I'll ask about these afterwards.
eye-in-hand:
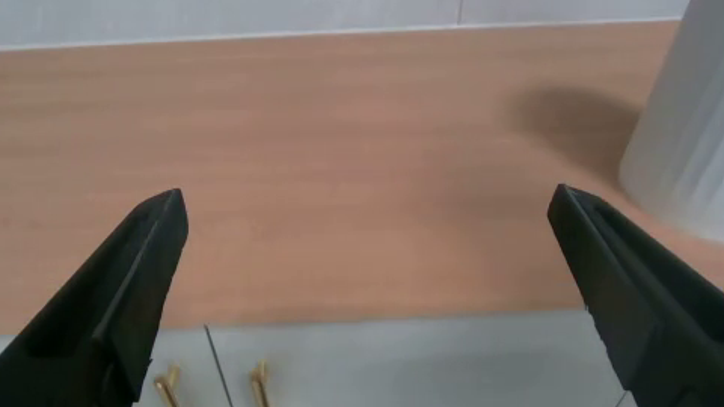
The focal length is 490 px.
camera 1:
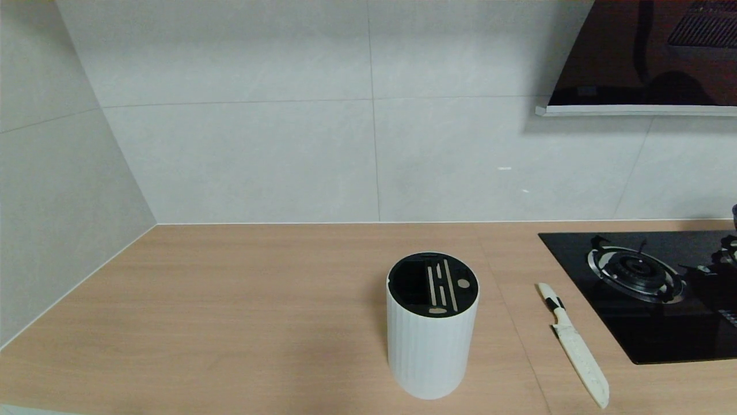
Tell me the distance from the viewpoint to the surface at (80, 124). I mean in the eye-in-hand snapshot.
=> 55.7cm
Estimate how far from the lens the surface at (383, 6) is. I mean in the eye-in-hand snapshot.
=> 78.1cm
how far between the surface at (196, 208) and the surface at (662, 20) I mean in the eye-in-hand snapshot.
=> 82.2cm
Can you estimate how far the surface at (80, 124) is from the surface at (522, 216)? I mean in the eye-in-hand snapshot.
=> 49.7cm
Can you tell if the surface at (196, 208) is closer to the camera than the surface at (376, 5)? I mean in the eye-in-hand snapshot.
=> yep
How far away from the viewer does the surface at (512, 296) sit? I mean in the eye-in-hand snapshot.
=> 35.5cm
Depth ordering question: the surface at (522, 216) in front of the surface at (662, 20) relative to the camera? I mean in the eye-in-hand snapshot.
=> yep
